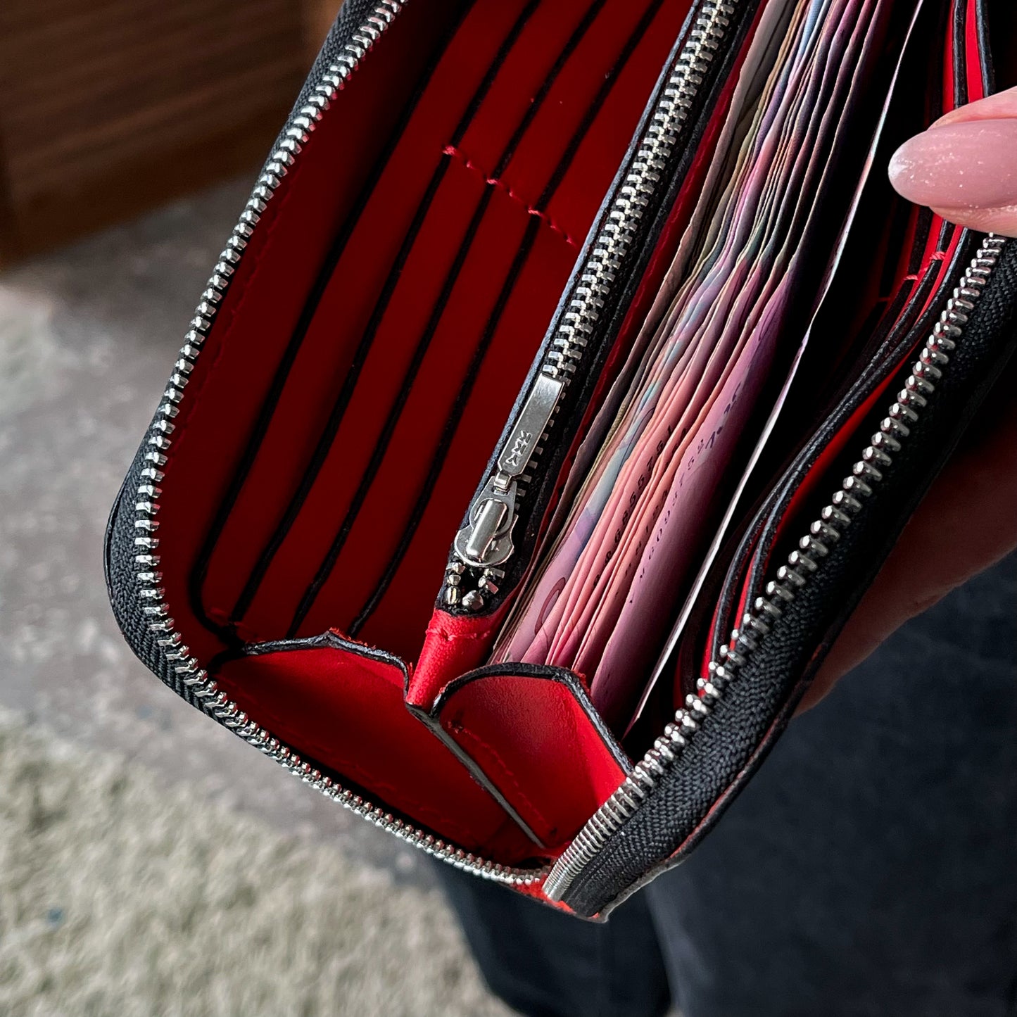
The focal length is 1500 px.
Seen from the camera, the point at (481,329) lies at a depth of 28 centimeters.
In this image, the depth of the zipper slider near (503,482) is roughly 22 centimeters.
The point at (987,173) lies at roughly 20 centimeters from the camera.
